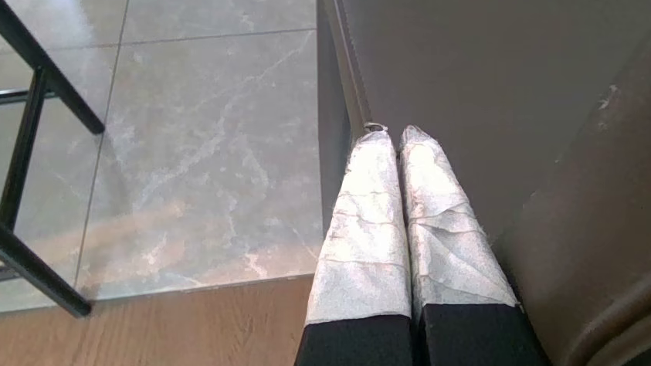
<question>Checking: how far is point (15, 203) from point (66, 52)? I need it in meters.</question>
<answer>0.566 m</answer>
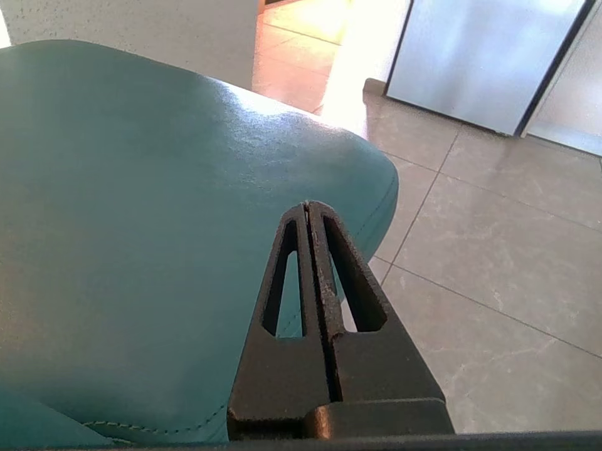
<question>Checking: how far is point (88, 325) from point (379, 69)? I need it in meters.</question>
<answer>2.155 m</answer>
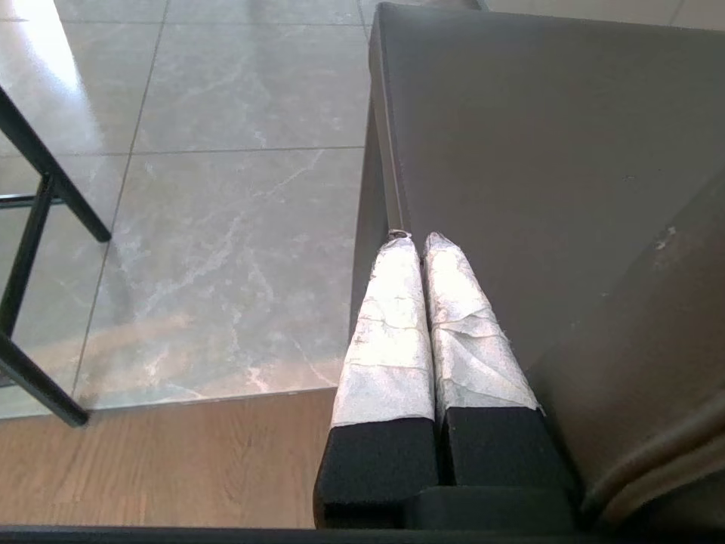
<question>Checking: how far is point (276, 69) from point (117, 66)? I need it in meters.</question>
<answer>0.421 m</answer>
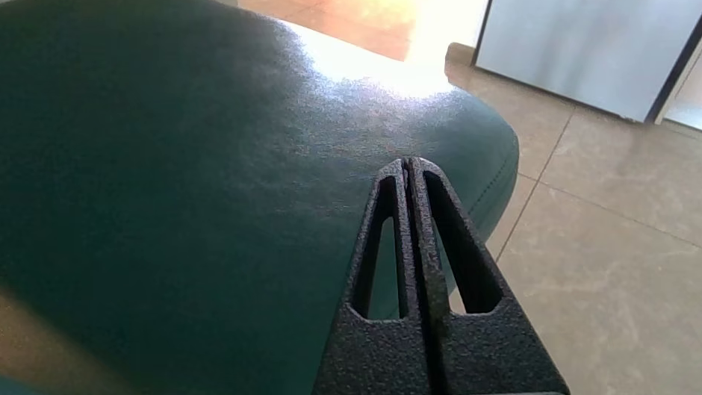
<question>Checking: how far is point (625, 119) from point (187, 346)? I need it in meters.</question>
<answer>1.808 m</answer>
